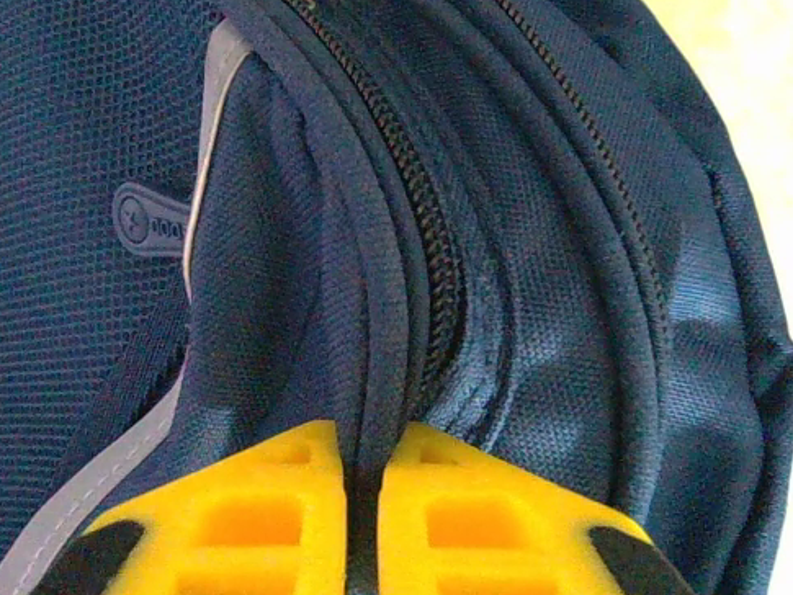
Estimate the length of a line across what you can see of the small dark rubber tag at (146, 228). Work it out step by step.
Real size ≈ 1.3 cm
Endpoints: (143, 255), (152, 192)
Size in pixels = √((152 - 143)² + (255 - 192)²) = 64 px
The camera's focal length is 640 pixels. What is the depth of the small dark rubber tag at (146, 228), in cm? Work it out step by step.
Depth = focal length · real size / size in pixels = 640 · 1.3 / 64 = 13.0 cm
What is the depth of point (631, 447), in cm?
10.9
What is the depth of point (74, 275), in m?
0.13
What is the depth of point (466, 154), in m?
0.11
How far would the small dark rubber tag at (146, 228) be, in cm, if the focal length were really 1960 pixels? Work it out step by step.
Depth = focal length · real size / size in pixels = 1960 · 1.3 / 64 = 39.8 cm
